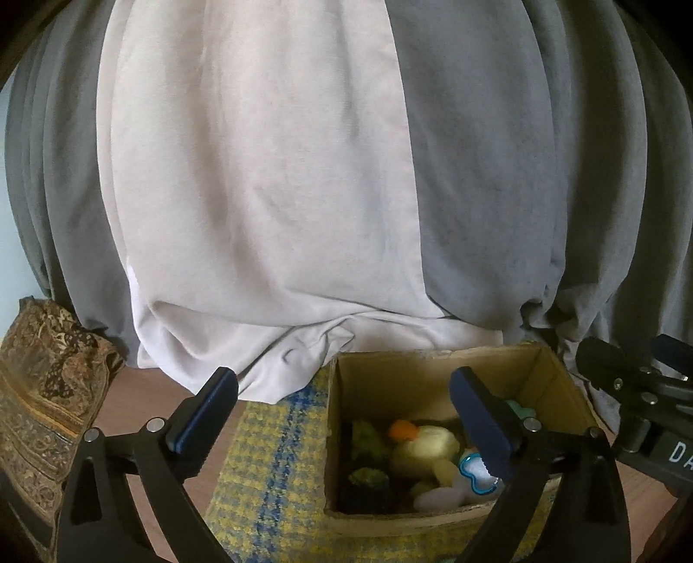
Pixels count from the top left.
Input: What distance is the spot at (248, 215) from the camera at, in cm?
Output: ~29.5 centimetres.
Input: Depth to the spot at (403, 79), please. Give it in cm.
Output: ~24.4 centimetres.
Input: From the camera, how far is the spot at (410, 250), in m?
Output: ~0.377 metres.
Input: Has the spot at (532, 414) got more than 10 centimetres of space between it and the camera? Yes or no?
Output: Yes.
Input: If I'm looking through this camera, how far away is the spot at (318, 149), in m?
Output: ~0.233 metres.
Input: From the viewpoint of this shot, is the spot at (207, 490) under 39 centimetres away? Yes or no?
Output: Yes.
